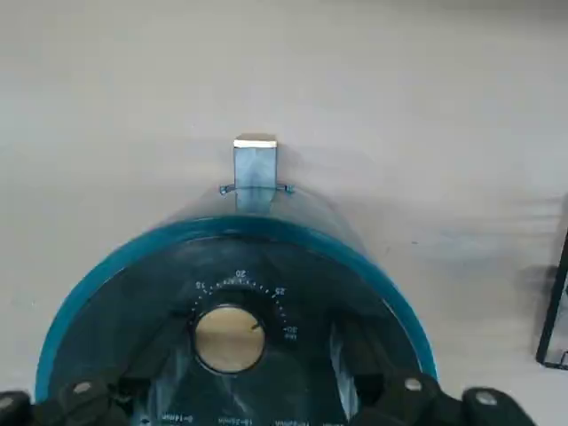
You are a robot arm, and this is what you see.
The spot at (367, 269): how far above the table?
0.26m
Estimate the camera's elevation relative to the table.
0.42m
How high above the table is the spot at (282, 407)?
0.26m
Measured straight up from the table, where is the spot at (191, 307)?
0.26m
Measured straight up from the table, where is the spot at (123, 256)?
0.26m
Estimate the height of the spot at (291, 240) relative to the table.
0.26m
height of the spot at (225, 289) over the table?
0.26m
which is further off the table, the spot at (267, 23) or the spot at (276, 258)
the spot at (276, 258)
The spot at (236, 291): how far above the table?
0.27m
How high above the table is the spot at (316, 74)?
0.00m
